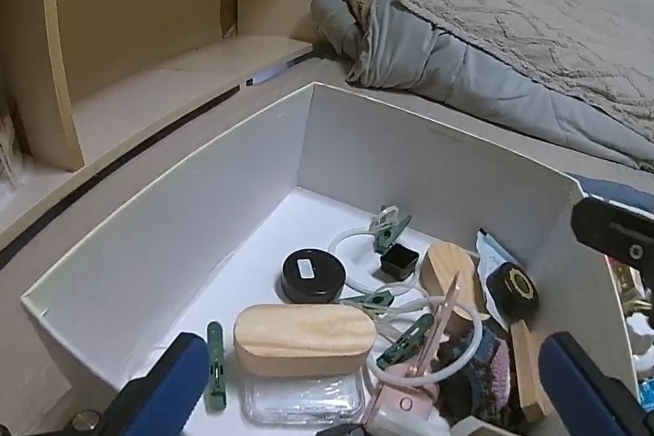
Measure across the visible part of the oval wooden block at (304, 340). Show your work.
Physical size ~ 4.4 cm
Edges: (304, 304), (304, 376)
Apparent size = 376 - 304 = 72 px
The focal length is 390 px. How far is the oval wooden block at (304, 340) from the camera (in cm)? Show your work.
Distance from the camera = focal length * physical size / apparent size = 390 * 4.4 / 72 = 23.8 cm
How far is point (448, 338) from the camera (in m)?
0.26
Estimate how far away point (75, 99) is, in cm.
51.8
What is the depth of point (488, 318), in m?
0.29
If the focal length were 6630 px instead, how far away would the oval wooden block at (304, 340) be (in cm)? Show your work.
Distance from the camera = focal length * physical size / apparent size = 6630 * 4.4 / 72 = 405.2 cm
